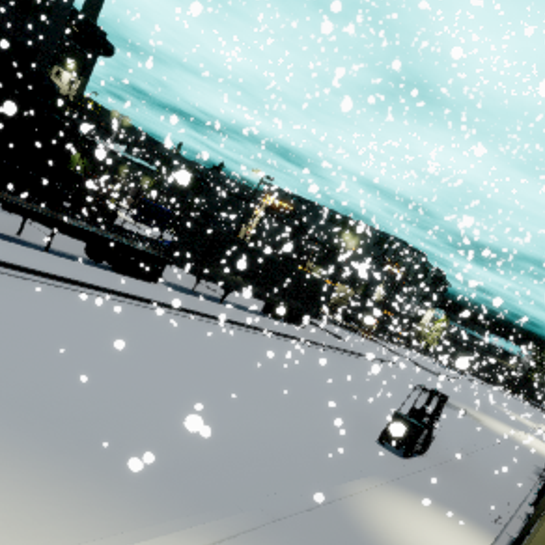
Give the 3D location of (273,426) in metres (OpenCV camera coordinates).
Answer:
(-0.01, 3.97, 14.80)

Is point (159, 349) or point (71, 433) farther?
point (159, 349)

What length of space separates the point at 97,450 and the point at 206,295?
2847cm

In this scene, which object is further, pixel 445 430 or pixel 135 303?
pixel 445 430

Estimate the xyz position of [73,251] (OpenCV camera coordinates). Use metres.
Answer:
(-9.62, -0.89, 28.36)

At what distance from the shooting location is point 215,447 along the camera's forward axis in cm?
1130

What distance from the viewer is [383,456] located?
17522mm

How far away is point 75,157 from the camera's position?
169ft

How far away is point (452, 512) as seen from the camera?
14.2m

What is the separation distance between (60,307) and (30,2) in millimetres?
26273

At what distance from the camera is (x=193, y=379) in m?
15.4

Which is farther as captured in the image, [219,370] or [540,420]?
[540,420]

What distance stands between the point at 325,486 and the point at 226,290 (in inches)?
920

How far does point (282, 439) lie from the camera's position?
14.1 metres

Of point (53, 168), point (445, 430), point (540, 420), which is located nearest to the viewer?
point (445, 430)

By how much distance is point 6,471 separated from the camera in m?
6.83

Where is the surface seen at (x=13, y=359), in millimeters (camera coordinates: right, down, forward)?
(-4825, 1633, 10577)

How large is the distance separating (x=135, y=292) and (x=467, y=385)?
66.4 meters

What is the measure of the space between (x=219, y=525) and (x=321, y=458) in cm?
699

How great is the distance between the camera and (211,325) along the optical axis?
25.5 meters

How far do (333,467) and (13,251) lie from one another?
12.3 metres

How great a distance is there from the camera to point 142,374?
13.7 m

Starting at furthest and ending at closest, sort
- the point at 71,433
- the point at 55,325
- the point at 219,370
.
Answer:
the point at 219,370
the point at 55,325
the point at 71,433
